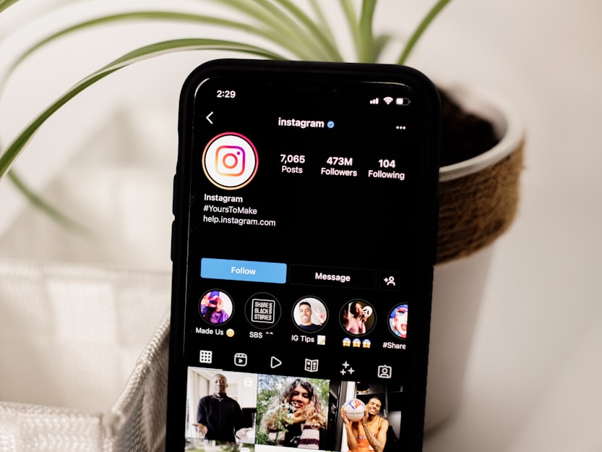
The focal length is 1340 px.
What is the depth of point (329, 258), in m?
0.425
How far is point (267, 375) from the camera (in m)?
0.428
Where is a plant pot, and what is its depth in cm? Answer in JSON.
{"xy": [468, 246], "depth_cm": 45.8}
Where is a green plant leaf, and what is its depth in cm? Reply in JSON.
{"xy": [24, 139], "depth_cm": 41.0}
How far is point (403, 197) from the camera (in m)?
0.420
